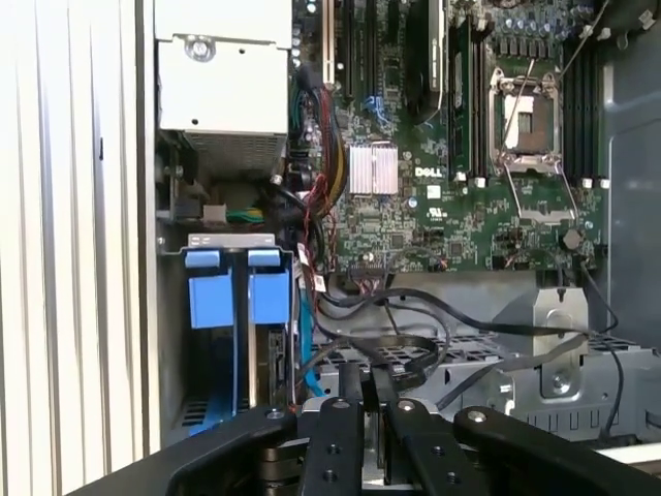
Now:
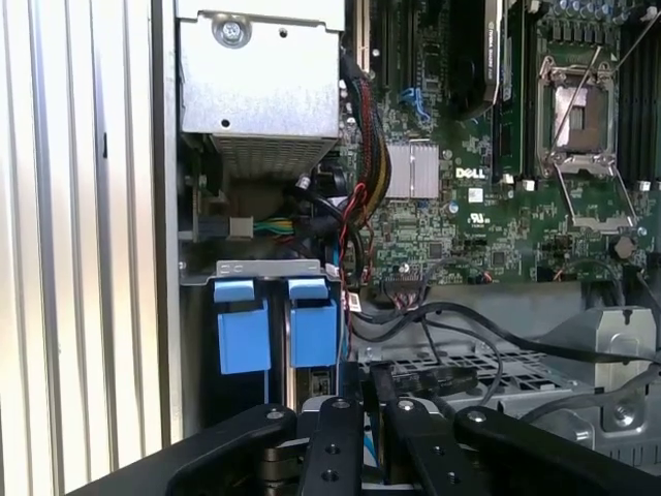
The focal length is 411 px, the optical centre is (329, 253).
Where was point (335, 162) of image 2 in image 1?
[304, 162]
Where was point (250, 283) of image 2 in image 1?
[216, 253]
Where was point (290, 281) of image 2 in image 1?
[250, 251]
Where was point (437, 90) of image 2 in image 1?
[397, 98]
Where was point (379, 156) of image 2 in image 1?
[337, 153]
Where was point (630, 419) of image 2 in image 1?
[567, 387]
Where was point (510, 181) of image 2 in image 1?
[463, 178]
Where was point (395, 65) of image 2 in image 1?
[358, 77]
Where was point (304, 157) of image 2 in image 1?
[266, 153]
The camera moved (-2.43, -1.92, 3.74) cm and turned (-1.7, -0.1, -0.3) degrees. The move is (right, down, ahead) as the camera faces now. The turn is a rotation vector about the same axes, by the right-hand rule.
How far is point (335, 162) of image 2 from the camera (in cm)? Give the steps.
Same point in image 1: (304, 162)
Lens distortion: small
Without the rotation = (304, 162) rotated by (1.7, 0.1, 0.3) degrees = (305, 149)
Disparity in x = 305 - 335 = -30 px
Pixels from centre = 305 - 329 = -24 px
Depth = (focal length * move right - pixels from centre * move ahead) / disparity = (411 * (-2.43) - (-24) * 3.74) / (-30) = (-998.73 - (-89.76)) / (-30) = -908.97 / (-30) = 30.3 cm
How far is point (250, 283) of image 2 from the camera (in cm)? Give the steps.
Same point in image 1: (216, 253)
Lens distortion: small
Without the rotation = (216, 253) rotated by (1.7, 0.1, 0.3) degrees = (217, 240)
Disparity in y = 240 - 283 = -43 px
Pixels from centre = 240 - 253 = -13 px
Depth = (focal length * move down - pixels from centre * move ahead) / disparity = (411 * (-1.92) - (-13) * 3.74) / (-43) = (-789.12 - (-48.62)) / (-43) = -740.5 / (-43) = 17.2 cm
